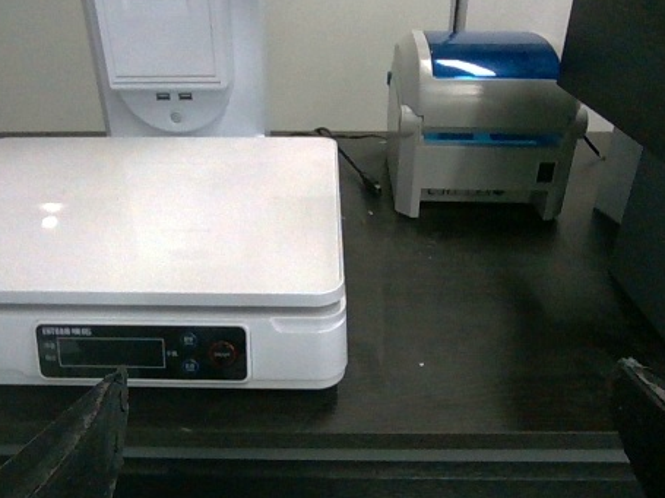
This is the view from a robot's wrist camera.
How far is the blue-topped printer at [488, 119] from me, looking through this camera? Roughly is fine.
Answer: 23 in
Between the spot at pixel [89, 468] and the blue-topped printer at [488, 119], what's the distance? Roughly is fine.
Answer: 22 in
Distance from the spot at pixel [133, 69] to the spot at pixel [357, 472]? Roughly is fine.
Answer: 18 in
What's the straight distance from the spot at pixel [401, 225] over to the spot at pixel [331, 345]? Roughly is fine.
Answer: 11 in
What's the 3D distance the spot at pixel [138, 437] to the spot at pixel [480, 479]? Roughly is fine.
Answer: 9 in
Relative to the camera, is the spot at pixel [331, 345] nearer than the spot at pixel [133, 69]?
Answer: Yes
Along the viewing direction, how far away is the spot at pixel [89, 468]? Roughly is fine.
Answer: 3 in
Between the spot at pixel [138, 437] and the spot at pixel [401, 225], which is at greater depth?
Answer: The spot at pixel [401, 225]
